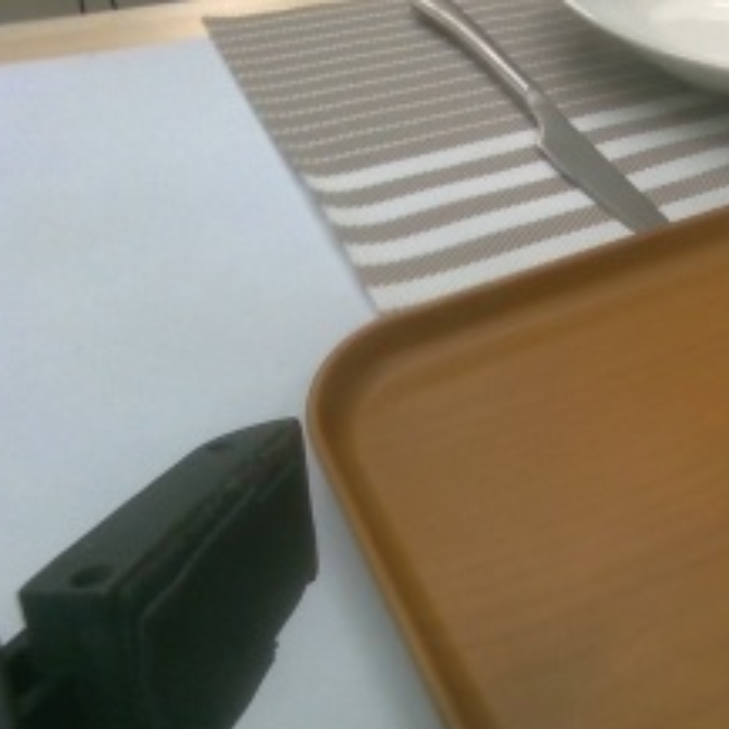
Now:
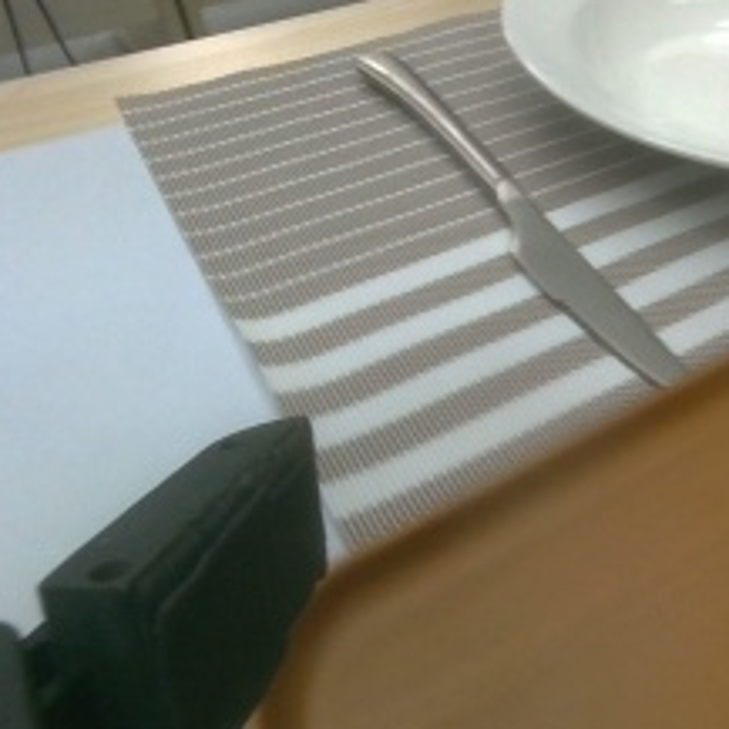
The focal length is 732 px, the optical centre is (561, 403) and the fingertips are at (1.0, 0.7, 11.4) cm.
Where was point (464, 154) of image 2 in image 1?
[499, 71]
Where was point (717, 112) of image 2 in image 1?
[721, 49]
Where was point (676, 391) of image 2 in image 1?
[656, 235]
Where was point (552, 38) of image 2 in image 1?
out of view
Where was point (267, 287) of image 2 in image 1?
[328, 156]
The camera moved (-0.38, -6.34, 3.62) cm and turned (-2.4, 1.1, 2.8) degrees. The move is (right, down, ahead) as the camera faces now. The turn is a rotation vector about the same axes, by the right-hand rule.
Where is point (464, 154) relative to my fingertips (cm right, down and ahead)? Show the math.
Same point in image 1: (499, 71)
Lens distortion: small
With the camera's turn undone = (499, 71) rotated by (2.4, -1.1, -2.8) degrees = (466, 36)
Disparity in y = 36 - 154 = -118 px
Pixels from centre = 36 - 403 = -367 px
Depth = (focal length * move down - pixels from centre * move ahead) / disparity = (732 * (-6.34) - (-367) * 3.62) / (-118) = (-4640.88 - (-1328.54)) / (-118) = -3312.34 / (-118) = 28.1 cm
Right of the camera = (x - centre x) * depth / focal length = (464 - 561) * 28.1 / 732 = -3.7 cm
Down from the camera = (y - centre y) * depth / focal length = (154 - 403) * 28.1 / 732 = -9.6 cm
From the fingertips = (right, down, depth) - fingertips = (-3.7, -9.6, 28.1) - (1.0, 0.7, 11.4) = (-4.7, -10.3, 16.7) cm
Would the fingertips close on that exact spot? no
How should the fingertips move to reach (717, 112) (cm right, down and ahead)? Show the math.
Same point in image 1: (721, 49)
Lens distortion: small
With the camera's turn undone = (721, 49) rotated by (2.4, -1.1, -2.8) degrees = (691, 5)
Disparity in y = 5 - 112 = -107 px
Pixels from centre = 5 - 403 = -398 px
Depth = (focal length * move down - pixels from centre * move ahead) / disparity = (732 * (-6.34) - (-398) * 3.62) / (-107) = (-4640.88 - (-1440.76)) / (-107) = -3200.12 / (-107) = 29.9 cm
Right of the camera = (x - centre x) * depth / focal length = (717 - 561) * 29.9 / 732 = 6.4 cm
Down from the camera = (y - centre y) * depth / focal length = (112 - 403) * 29.9 / 732 = -11.9 cm
From the fingertips = (right, down, depth) - fingertips = (6.4, -11.9, 29.9) - (1.0, 0.7, 11.4) = (5.4, -12.6, 18.5) cm
Would the fingertips close on that exact spot? no
